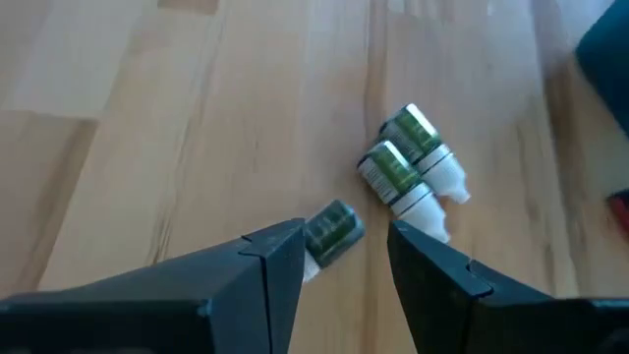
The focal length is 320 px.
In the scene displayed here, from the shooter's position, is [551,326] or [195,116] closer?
[551,326]

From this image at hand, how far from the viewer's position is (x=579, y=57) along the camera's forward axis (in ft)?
0.587

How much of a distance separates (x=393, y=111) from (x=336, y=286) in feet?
0.287

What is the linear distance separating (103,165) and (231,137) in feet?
0.182

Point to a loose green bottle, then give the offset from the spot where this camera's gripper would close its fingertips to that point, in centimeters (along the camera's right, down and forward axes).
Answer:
(333,233), offset (-0.6, 0.3, 1.1)

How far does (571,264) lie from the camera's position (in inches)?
5.53

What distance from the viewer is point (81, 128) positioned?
0.464 feet

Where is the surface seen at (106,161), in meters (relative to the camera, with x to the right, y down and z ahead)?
(-0.094, -0.007, 0.137)

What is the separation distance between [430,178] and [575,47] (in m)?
0.136

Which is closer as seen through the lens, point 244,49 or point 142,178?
point 142,178

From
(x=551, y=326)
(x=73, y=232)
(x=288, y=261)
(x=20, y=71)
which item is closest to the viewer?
(x=551, y=326)

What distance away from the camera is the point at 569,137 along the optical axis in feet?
0.534

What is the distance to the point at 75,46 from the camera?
0.507 feet

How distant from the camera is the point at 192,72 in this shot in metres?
0.155

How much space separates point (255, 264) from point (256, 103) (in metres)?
0.106

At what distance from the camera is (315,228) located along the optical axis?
121mm

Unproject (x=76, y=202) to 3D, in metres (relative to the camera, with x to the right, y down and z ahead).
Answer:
(-0.102, 0.010, 0.131)

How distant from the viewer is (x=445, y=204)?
14.5 centimetres
